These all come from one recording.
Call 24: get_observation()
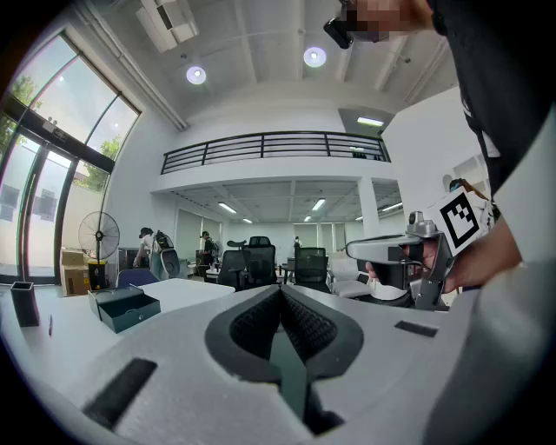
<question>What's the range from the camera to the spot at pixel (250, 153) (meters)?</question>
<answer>That's 2.95 metres.</answer>
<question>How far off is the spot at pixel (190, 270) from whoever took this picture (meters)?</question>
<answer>Depth: 4.23 metres.</answer>
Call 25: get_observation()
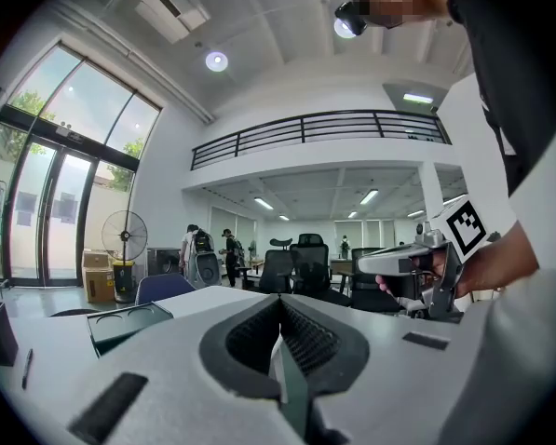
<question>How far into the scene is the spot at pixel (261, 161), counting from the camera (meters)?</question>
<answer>I'd estimate 2.68 metres.</answer>
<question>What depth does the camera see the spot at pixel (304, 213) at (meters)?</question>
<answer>It's about 5.85 metres away.</answer>
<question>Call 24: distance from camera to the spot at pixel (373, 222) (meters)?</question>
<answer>The camera is 2.32 metres from the spot at pixel (373, 222).</answer>
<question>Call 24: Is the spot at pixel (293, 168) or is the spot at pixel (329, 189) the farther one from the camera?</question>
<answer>The spot at pixel (329, 189).</answer>
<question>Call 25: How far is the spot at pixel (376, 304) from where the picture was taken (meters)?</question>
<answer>It's about 1.15 metres away.</answer>
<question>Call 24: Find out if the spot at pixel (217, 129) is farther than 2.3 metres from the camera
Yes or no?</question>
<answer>Yes</answer>
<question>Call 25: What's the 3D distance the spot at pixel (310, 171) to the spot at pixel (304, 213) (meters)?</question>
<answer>Roughly 2.93 metres in a straight line.</answer>
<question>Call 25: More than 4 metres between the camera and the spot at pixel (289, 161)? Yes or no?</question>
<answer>No</answer>
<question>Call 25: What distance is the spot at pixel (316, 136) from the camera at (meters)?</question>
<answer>Approximately 2.57 metres.</answer>
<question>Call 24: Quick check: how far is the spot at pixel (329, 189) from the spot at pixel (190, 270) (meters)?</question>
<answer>5.63 metres or so.</answer>
